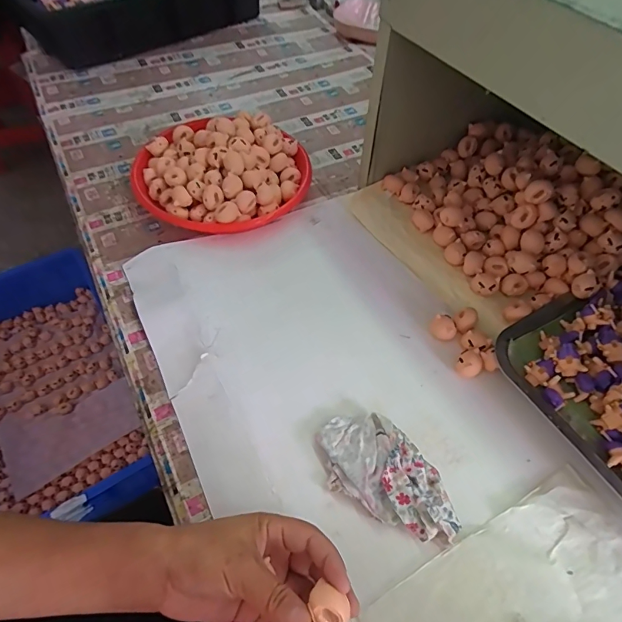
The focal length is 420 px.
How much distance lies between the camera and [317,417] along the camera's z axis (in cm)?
39.9

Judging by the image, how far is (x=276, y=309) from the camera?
0.464 m

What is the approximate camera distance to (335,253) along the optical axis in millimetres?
525

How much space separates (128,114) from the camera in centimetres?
72.2

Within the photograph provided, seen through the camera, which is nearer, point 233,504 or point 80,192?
point 233,504

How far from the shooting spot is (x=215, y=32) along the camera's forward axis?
0.872 m

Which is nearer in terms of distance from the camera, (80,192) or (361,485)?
(361,485)

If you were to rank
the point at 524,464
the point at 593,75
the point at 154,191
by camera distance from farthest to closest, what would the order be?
1. the point at 154,191
2. the point at 593,75
3. the point at 524,464

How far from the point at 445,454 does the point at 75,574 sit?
0.314 m

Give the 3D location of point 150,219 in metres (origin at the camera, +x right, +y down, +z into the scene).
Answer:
(-0.212, -0.120, 0.559)

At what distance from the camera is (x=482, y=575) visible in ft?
1.067

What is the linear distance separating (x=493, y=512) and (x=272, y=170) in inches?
19.01

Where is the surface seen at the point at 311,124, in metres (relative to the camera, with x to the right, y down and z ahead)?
(0.000, -0.311, 0.710)

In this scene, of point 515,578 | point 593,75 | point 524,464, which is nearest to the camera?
point 515,578

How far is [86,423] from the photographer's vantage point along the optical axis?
0.926 meters

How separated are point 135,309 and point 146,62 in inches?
22.02

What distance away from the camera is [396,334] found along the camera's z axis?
46.8cm

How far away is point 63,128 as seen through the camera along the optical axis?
0.698 m

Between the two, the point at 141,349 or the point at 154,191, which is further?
the point at 154,191

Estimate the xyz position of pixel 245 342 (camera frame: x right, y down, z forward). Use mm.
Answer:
(-69, 33, 439)

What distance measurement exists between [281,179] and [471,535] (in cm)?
47.3

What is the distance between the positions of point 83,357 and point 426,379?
907 mm

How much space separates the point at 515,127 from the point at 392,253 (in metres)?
0.289
